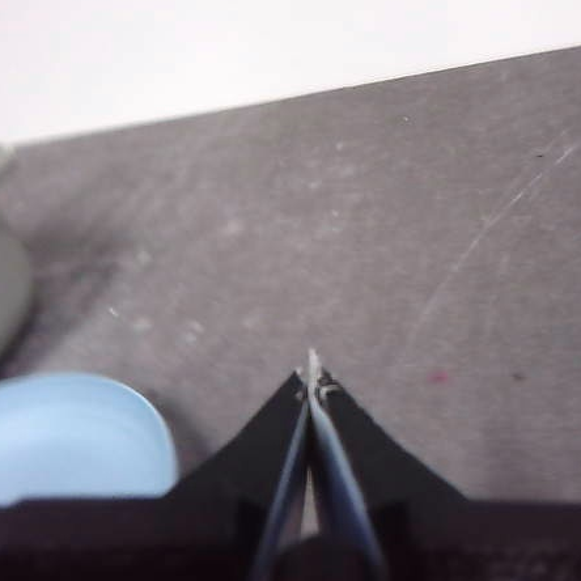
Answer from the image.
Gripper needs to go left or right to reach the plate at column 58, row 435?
Left for the plate at column 58, row 435.
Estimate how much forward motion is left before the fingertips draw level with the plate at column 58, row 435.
Still 14.4 centimeters.
